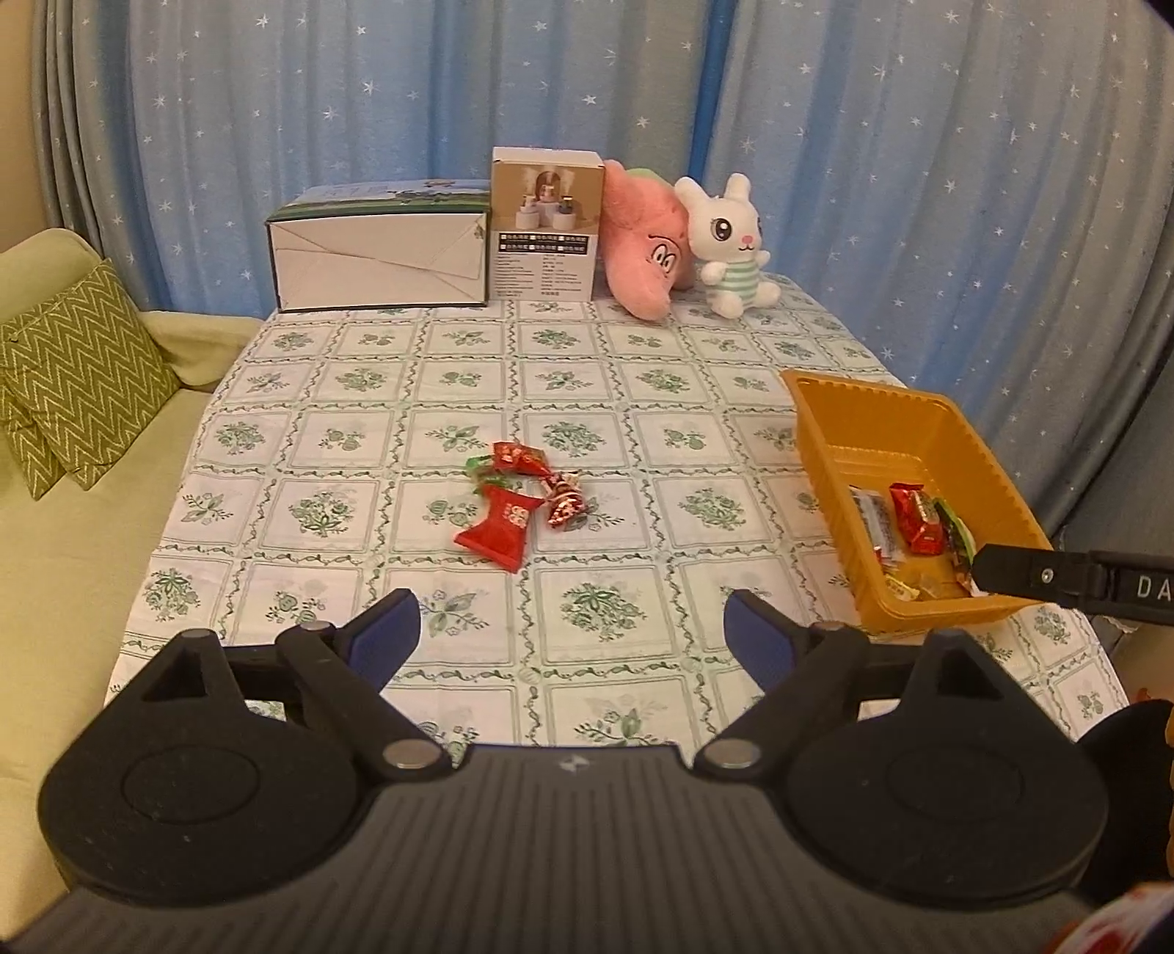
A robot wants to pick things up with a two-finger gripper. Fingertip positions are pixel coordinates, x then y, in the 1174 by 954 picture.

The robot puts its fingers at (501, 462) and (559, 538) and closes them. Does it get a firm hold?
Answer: No

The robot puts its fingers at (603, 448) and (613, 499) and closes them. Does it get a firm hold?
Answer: No

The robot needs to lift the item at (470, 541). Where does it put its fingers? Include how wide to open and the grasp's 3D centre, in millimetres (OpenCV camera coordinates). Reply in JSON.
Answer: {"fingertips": [[469, 499], [589, 508]], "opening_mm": 90, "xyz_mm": [-32, 29, 407]}

